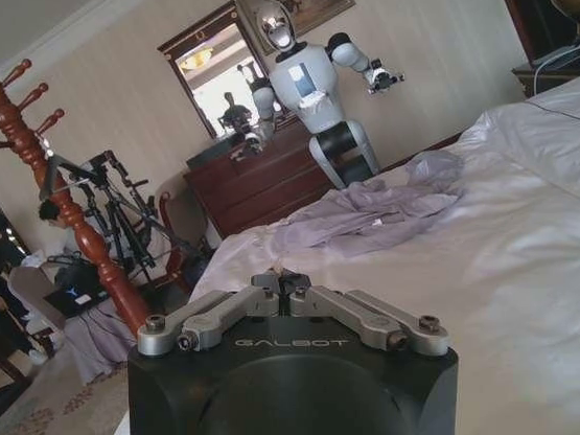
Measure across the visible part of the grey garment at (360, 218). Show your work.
Real size ~ 55.9 cm
Edge pixels: (284, 250), (457, 179)
Size in the image = sqrt((457 - 284)**2 + (250 - 179)**2) = 187 px
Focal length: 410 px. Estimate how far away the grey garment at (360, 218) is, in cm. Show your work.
Distance = focal length * real size / size in the image = 410 * 55.9 / 187 = 122.6 cm
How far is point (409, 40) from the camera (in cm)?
322.1
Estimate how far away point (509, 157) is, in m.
1.155
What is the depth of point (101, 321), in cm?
271.1
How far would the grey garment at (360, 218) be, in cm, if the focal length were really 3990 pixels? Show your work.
Distance = focal length * real size / size in the image = 3990 * 55.9 / 187 = 1192.7 cm
